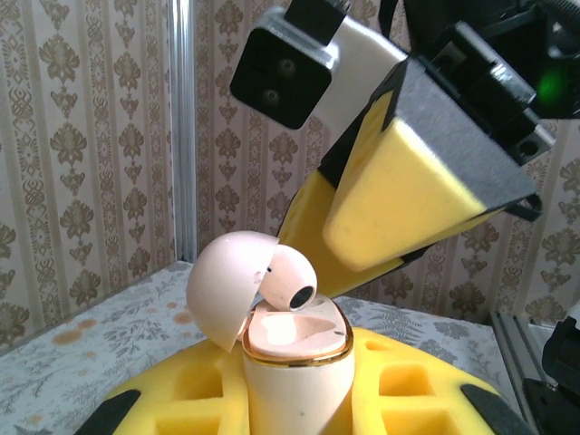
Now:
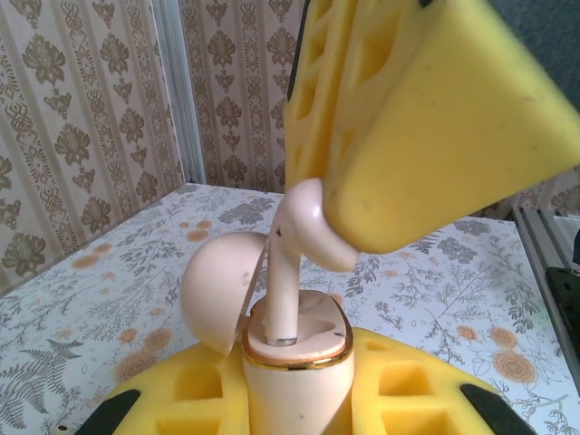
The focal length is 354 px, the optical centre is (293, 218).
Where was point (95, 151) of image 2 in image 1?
[96, 226]
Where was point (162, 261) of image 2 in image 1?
[146, 343]
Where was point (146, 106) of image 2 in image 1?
[151, 187]
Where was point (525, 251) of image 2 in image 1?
[502, 358]
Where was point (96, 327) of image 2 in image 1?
[69, 414]
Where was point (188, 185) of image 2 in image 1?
[180, 263]
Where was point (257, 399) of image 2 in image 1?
moved
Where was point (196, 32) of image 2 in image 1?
[206, 127]
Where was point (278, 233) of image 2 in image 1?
moved
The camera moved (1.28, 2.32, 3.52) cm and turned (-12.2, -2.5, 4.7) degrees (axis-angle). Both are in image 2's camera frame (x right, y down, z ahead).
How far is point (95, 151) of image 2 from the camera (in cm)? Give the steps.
Match in image 1: (96, 226)
Lens distortion: small
Corrected for the turn = (96, 226) rotated by (12.2, 2.5, -4.7) degrees = (112, 166)
Shift in x = 112 − 95 = 17 px
Pixels from centre = 112 − 293 = -181 px
Depth = (focal length × move right − pixels from centre × move ahead) ÷ shift = (354 × 1.28 − (-181) × 3.52) ÷ 17 = (453.12 − (-637.12)) ÷ 17 = 1090.24 ÷ 17 = 64.1 cm
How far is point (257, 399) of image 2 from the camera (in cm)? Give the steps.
Match in image 1: it moved, so can't triangulate
Depth by eye ≈ 6.7 cm
